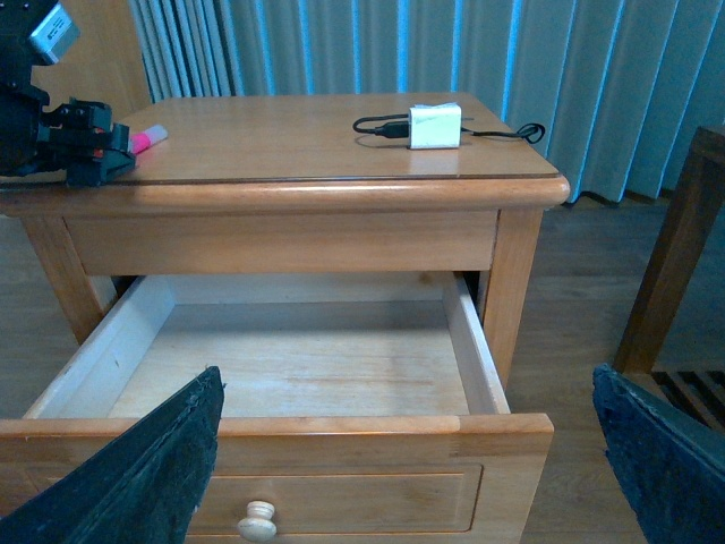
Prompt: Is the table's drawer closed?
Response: No, the drawer is open.

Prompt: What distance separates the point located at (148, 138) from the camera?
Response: ~457 mm

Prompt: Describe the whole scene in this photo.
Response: A wooden table with an open, empty drawer stands in front of a light blue curtain. On its top are a white block-shaped object with a black cable and a pink item near a dark mechanical device at the left. Two dark gripper fingers reach in from the lower corners.

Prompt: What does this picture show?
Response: It shows a wooden table with its drawer pulled open, seen between two dark gripper fingers.

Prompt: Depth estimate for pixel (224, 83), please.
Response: ~1295 mm

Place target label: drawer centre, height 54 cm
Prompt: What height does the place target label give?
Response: The label gives a height of 54 cm.

